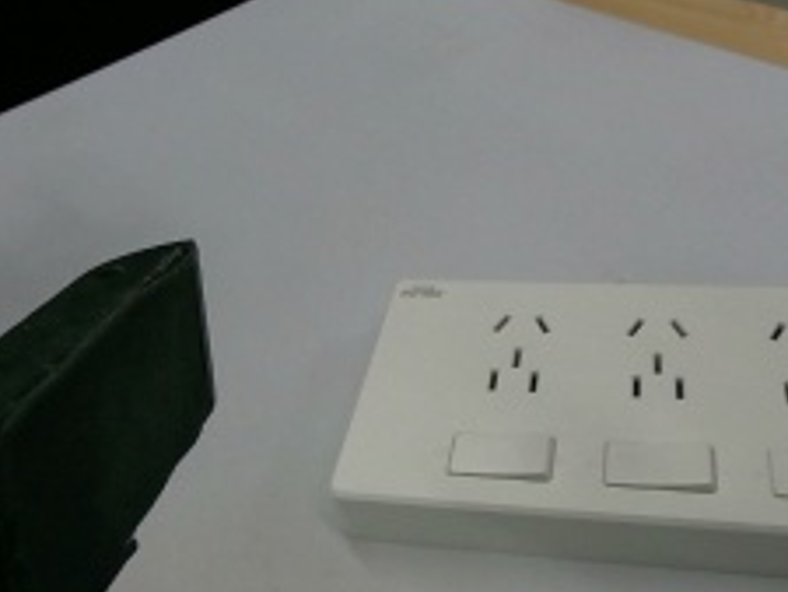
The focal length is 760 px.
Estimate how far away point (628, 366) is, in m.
0.234
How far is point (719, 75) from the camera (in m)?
0.398
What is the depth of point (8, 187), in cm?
39.9
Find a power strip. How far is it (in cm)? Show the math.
Position in the image: (625, 422)
Endpoints: (705, 565), (728, 290)
Span in pixels = sqrt((728 - 705)**2 + (565 - 290)**2) = 276 px
Real span ~ 8.6 cm
Distance = focal length * real span / span in pixels = 760 * 8.6 / 276 = 23.7 cm
